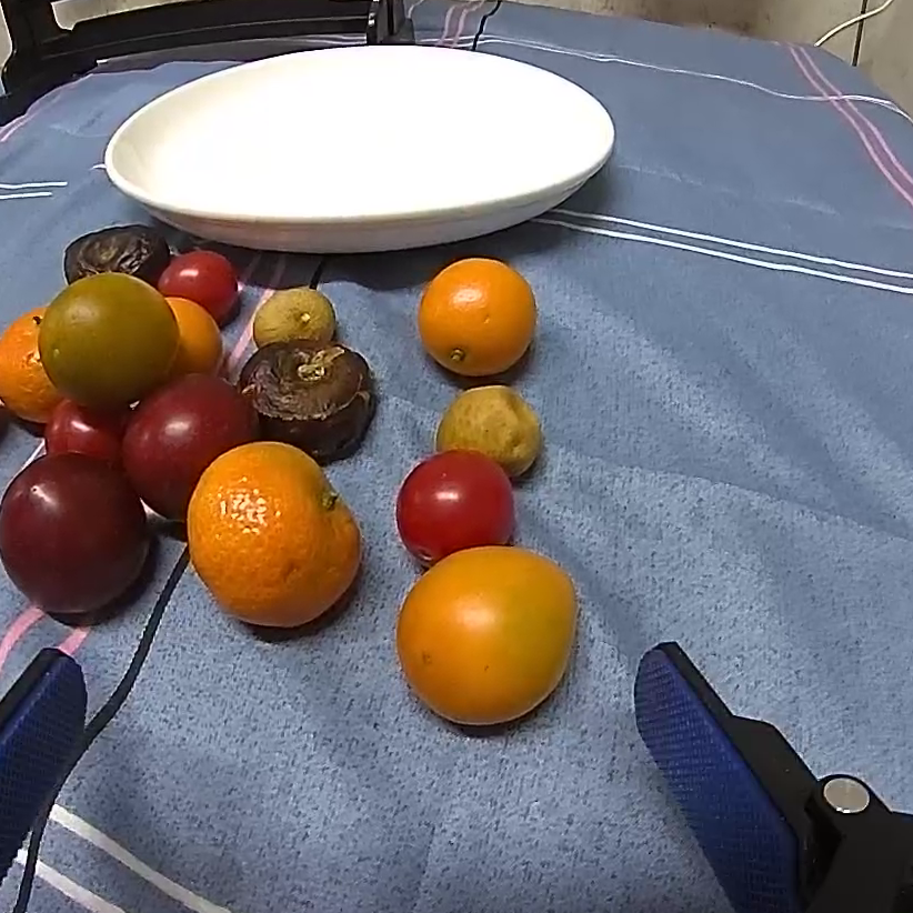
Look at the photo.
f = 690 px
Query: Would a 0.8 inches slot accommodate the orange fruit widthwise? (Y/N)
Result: N
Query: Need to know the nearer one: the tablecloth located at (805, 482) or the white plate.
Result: tablecloth
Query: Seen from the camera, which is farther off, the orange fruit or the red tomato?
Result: red tomato
